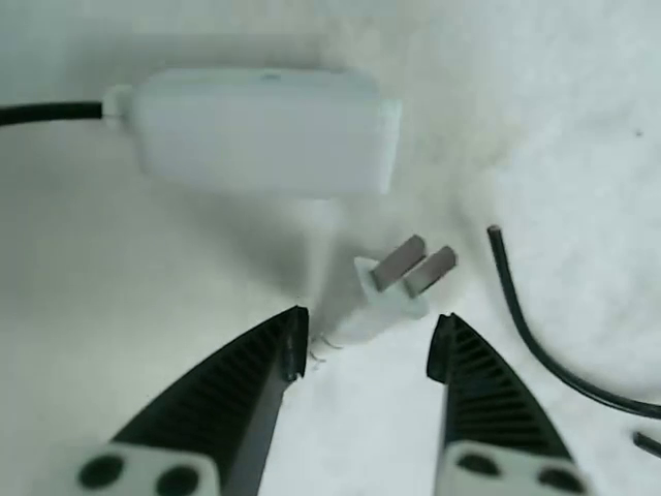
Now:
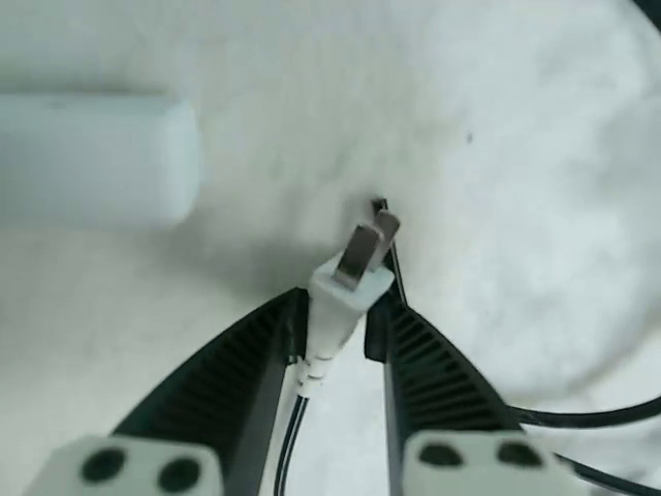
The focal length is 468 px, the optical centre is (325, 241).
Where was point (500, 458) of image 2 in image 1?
on the gripper
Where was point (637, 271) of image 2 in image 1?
out of view
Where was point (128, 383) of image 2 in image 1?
hidden
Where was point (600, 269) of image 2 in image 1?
out of view
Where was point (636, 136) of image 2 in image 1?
out of view
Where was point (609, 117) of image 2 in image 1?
out of view
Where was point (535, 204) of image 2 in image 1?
out of view
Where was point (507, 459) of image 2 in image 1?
on the gripper
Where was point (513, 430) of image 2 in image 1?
on the gripper
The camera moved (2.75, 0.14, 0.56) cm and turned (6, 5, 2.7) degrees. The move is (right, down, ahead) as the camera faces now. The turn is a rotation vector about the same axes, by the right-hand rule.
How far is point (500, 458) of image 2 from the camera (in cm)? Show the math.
Match in image 1: it moves with the camera, so can't triangulate
Depth ~ 7.5 cm
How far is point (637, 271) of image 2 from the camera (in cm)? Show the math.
Match in image 1: out of view, so can't triangulate
Depth ~ 14.2 cm
